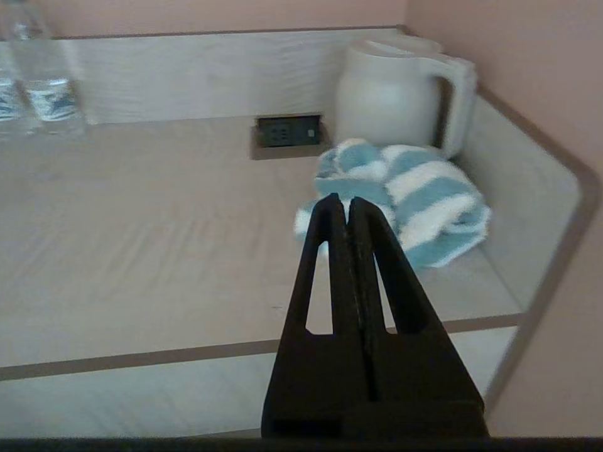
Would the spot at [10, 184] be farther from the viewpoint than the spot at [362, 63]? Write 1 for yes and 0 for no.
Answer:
1
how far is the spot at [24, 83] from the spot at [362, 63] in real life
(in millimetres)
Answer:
591
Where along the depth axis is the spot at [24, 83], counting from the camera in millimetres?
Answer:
708
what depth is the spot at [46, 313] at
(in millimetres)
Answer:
436
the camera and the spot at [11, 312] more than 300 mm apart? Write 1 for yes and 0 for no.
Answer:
1
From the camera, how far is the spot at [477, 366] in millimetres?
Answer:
456
